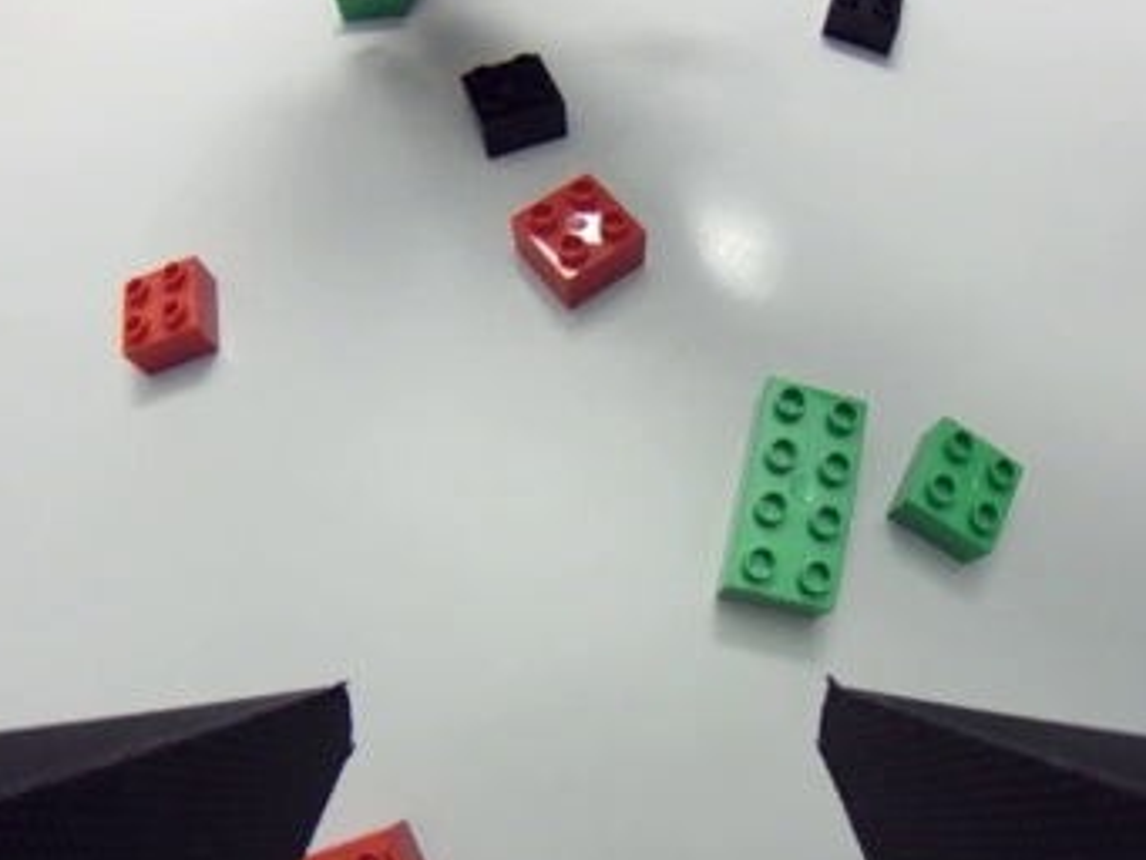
Input: Compared to 8 centimetres, is the long green brick at pixel [784, 566] wider? Write 1 for yes and 0 for no.
Output: 0
Input: How far from the camera would you say the long green brick at pixel [784, 566] is? Round it. Tell me briefly.
Output: The long green brick at pixel [784, 566] appears at a camera distance of 20 centimetres.
